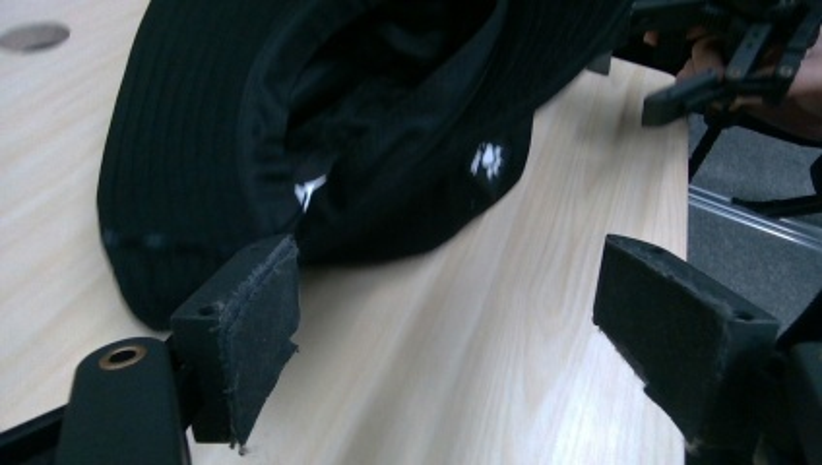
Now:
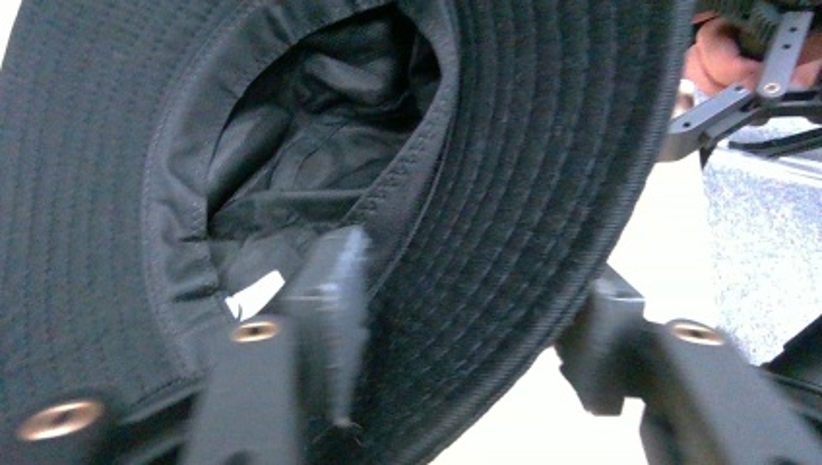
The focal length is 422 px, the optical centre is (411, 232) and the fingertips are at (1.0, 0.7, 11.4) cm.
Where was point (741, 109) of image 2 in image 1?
[712, 89]
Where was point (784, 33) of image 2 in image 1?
[749, 37]
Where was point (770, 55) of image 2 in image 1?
[737, 51]
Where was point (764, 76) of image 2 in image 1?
[730, 64]
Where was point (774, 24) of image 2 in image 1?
[743, 31]
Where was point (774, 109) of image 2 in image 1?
[736, 89]
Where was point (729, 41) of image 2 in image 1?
[716, 53]
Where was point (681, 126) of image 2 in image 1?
[664, 97]
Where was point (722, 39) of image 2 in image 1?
[710, 52]
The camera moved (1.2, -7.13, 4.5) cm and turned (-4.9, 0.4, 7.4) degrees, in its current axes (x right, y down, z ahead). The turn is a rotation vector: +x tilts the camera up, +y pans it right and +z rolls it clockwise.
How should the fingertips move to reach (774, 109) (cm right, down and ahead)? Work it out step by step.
Match in image 1: (736, 89)
Lens distortion: small
Without the rotation = (736, 89) rotated by (4.9, -0.4, -7.4) degrees = (719, 6)
Shift in y = 6 - 109 = -103 px
Pixels from centre = 6 - 232 = -226 px
Depth = (focal length · move down - pixels from centre · move ahead) / shift = (422 · (-7.13) - (-226) · 4.5) / (-103) = (-3008.86 - (-1017)) / (-103) = -1991.86 / (-103) = 19.3 cm
Right of the camera ≈ 16.8 cm
Down from the camera ≈ -5.7 cm
Offset = (right, down, depth) - fingertips = (16.8, -5.7, 19.3) - (1.0, 0.7, 11.4) = (15.8, -6.4, 7.9) cm
Between the fingers? no
